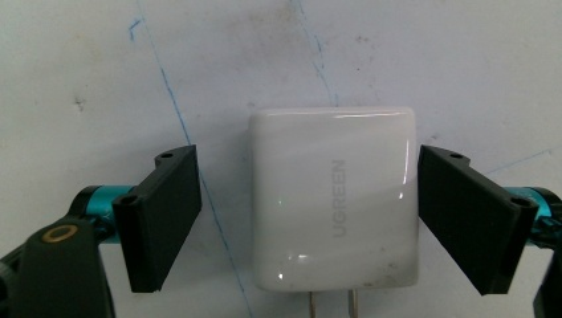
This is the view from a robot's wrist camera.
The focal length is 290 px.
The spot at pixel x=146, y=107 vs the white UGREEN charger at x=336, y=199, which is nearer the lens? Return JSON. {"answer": "white UGREEN charger at x=336, y=199"}
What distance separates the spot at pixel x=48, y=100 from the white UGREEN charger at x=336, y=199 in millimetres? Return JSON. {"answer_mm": 105}
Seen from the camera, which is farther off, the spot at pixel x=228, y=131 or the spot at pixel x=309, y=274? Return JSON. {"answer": "spot at pixel x=228, y=131"}
